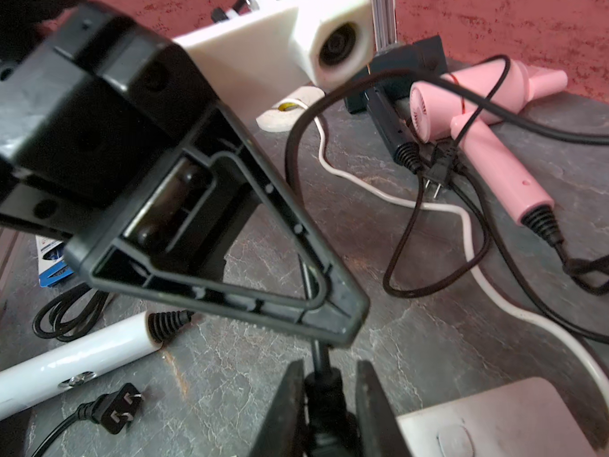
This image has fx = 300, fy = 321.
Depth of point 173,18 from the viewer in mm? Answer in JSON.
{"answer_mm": 491}
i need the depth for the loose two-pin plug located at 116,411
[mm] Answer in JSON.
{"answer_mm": 242}
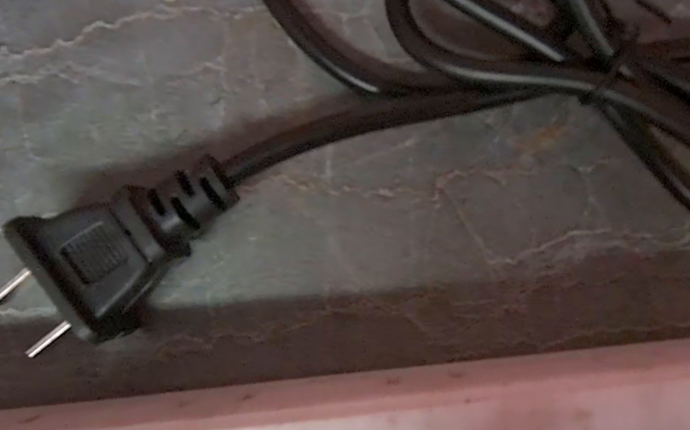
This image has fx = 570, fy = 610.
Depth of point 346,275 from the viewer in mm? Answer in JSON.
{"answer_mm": 134}
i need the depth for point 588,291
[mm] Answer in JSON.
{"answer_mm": 127}
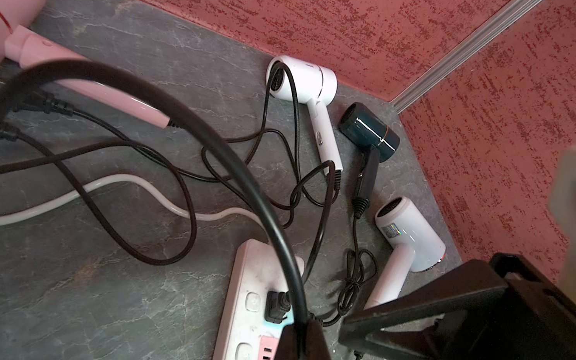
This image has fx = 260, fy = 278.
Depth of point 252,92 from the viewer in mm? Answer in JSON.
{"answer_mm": 441}
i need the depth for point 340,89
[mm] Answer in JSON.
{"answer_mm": 621}
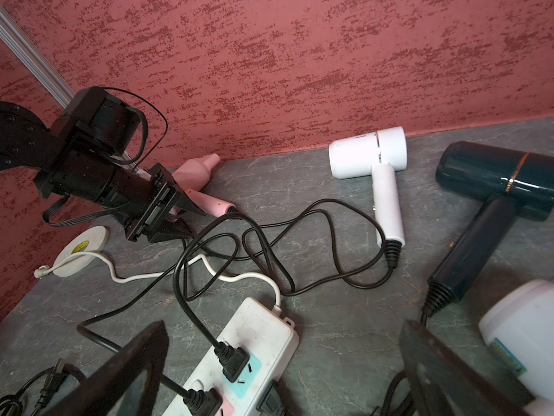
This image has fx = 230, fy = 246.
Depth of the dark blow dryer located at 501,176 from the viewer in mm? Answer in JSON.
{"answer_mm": 261}
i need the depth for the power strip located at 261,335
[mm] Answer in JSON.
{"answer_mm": 263}
